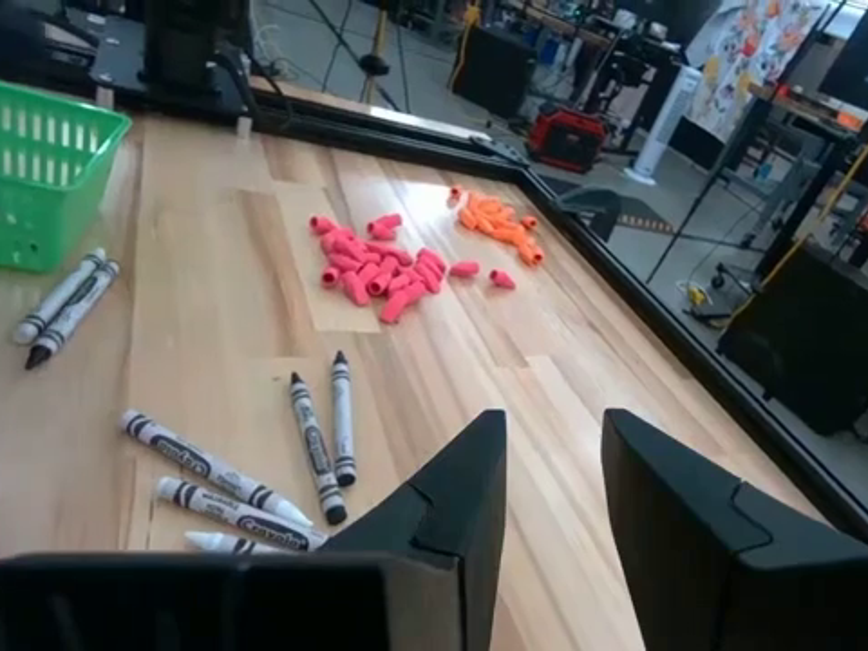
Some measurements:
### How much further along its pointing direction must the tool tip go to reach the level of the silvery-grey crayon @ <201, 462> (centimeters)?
10.7cm

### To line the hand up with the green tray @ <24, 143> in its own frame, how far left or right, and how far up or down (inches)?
11.7in to the left / 1.4in up

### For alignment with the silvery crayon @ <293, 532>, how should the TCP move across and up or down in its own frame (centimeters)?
9.3cm to the left / 9.9cm down

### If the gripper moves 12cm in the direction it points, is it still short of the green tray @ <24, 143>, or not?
yes

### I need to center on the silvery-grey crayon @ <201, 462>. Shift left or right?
left

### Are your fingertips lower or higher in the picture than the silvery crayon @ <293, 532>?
higher

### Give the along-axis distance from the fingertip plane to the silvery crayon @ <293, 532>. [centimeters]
8.9cm

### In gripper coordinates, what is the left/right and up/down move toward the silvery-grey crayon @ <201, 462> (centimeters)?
13.4cm to the left / 7.9cm down

